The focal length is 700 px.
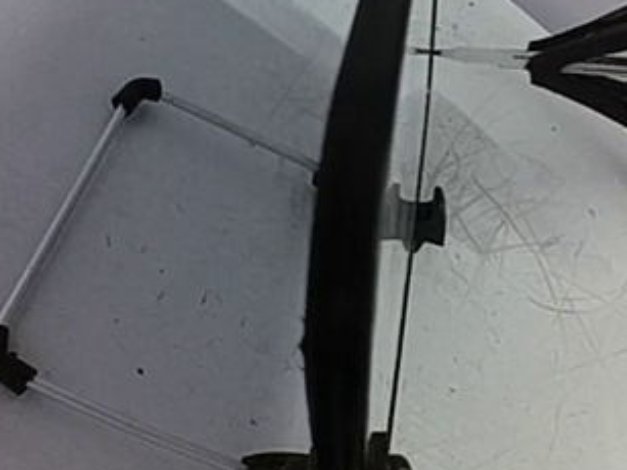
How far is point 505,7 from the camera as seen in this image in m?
0.611

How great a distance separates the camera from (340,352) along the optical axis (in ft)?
0.209

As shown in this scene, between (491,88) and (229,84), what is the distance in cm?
23.1

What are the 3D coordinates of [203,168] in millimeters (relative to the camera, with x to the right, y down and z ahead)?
(-51, -30, 318)

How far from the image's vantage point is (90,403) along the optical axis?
0.769ft

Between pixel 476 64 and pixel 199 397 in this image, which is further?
pixel 476 64

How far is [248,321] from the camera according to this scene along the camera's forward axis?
0.287m

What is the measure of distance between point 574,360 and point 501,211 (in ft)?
0.338

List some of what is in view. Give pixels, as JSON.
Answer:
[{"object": "wire stand", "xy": [60, 219]}]

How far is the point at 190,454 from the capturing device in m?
0.243

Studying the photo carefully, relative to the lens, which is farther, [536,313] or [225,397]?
[536,313]

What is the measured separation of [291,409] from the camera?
0.897 ft

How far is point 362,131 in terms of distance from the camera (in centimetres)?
6.0

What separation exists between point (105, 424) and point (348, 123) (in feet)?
0.668

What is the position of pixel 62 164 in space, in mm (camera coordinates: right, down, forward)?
(-106, -27, 279)

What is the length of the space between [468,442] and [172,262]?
15.6 centimetres

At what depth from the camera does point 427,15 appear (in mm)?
515

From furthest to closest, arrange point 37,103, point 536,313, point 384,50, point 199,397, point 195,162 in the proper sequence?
point 536,313 > point 195,162 > point 37,103 > point 199,397 > point 384,50
